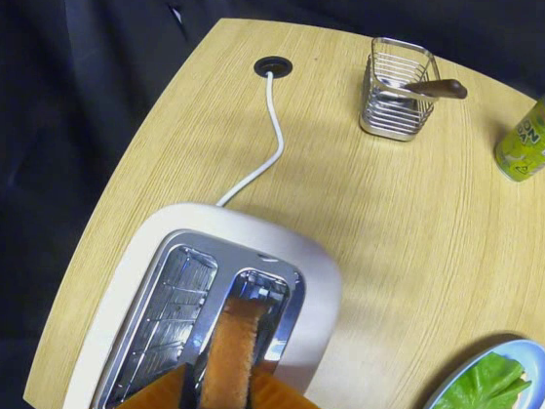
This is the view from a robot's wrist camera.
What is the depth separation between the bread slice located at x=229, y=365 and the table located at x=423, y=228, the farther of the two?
Approximately 0.226 m.
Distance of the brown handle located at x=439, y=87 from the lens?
Approximately 0.220 m.
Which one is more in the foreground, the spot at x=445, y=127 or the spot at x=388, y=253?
The spot at x=388, y=253.
